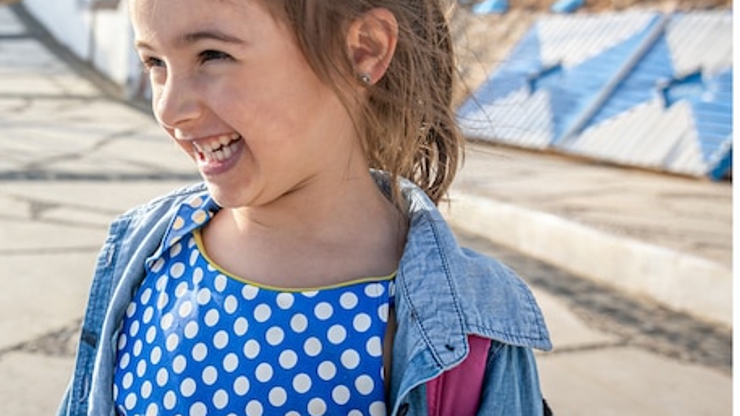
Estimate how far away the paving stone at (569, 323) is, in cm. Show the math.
Edges: (531, 287), (614, 344)
Actual size ≈ 27.0 cm
Size in the image = √((614 - 531)² + (344 - 287)²) = 101 px
Focal length ≈ 970 px
Depth = focal length × actual size / size in the image = 970 × 27.0 / 101 = 259.3 cm
